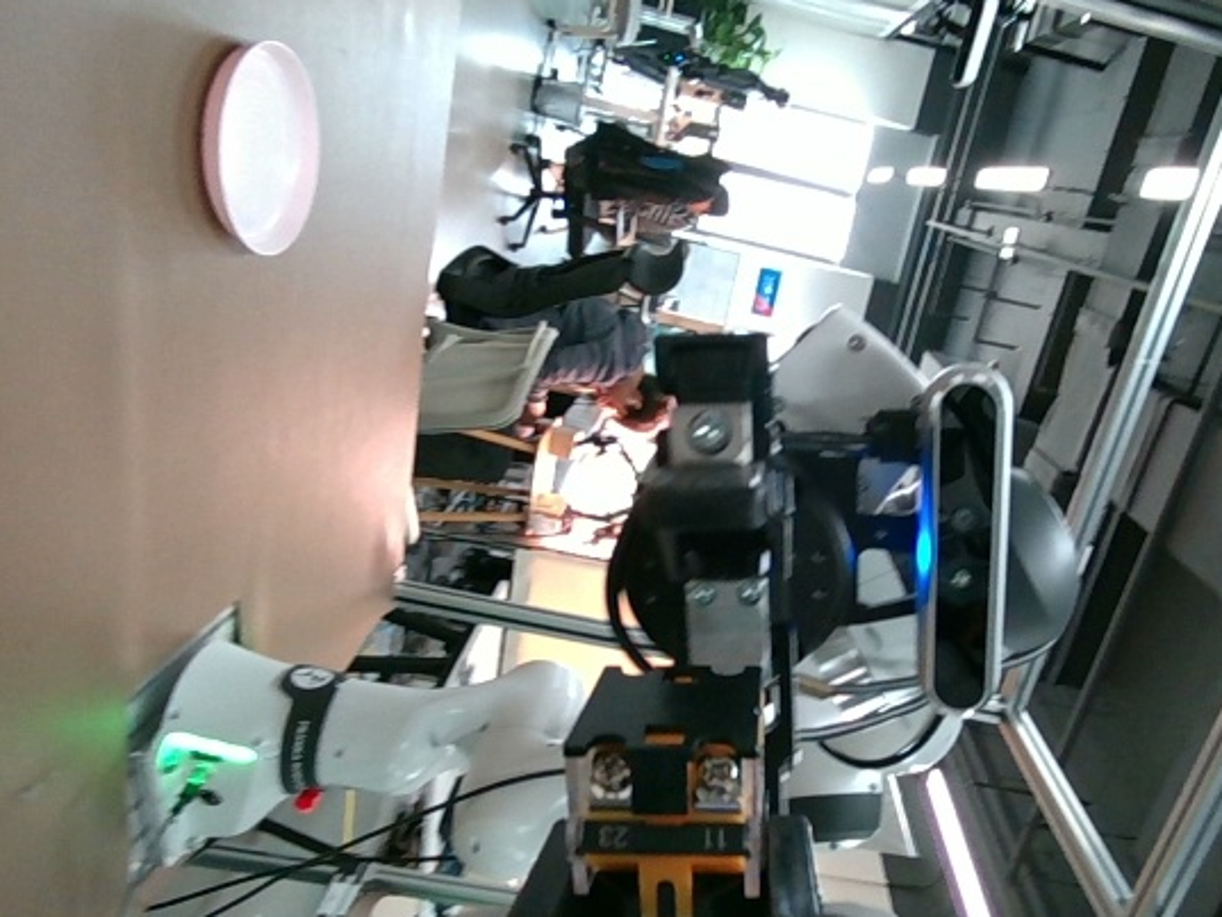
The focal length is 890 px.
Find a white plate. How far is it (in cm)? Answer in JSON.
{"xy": [260, 114], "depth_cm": 74.1}
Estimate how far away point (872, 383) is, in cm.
30.7
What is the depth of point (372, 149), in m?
1.017
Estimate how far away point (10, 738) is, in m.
0.601
